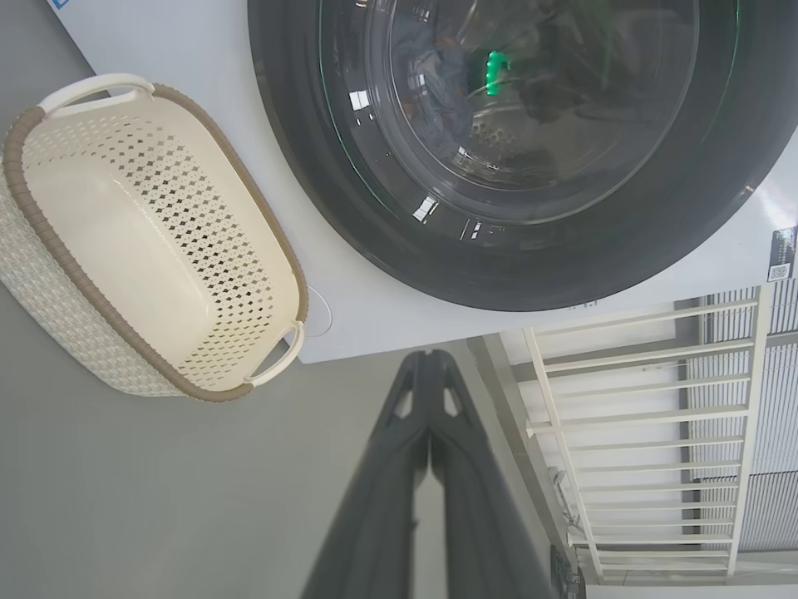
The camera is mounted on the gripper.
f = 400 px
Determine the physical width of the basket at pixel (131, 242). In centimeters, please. 23.8 cm
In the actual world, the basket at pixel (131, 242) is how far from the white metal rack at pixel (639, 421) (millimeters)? 1910 mm
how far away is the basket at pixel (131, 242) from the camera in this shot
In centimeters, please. 45.7 cm
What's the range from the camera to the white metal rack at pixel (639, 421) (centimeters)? 176.7 cm
